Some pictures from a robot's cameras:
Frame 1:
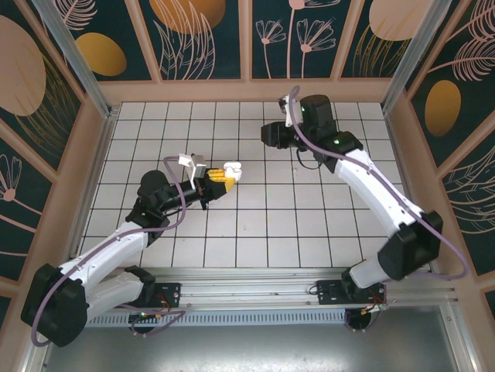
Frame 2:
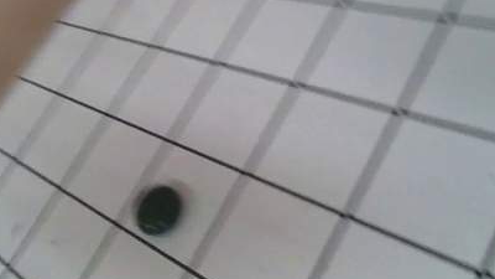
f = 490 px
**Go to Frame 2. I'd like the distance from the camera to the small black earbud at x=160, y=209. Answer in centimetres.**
45

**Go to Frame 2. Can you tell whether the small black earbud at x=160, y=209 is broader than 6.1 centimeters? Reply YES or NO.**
NO.

